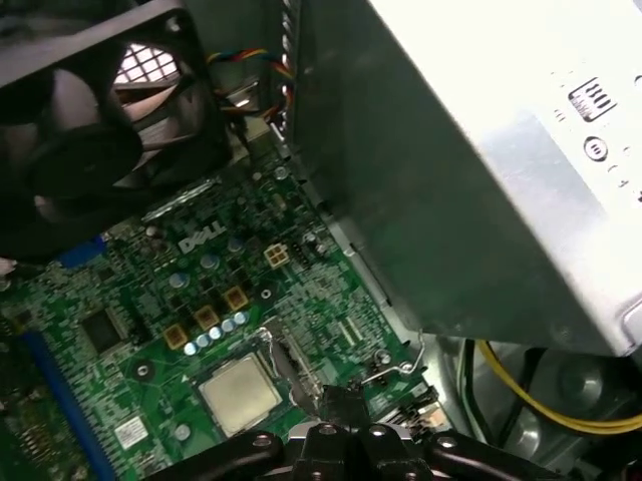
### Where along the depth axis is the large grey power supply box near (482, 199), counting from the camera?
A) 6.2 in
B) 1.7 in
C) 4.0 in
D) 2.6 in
C) 4.0 in

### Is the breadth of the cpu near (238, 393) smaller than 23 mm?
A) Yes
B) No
B) No

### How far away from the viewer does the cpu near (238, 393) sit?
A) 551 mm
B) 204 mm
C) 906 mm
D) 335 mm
B) 204 mm

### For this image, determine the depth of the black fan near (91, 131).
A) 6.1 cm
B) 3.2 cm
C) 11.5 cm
C) 11.5 cm

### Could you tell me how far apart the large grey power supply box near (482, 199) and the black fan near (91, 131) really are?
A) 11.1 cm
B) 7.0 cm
A) 11.1 cm

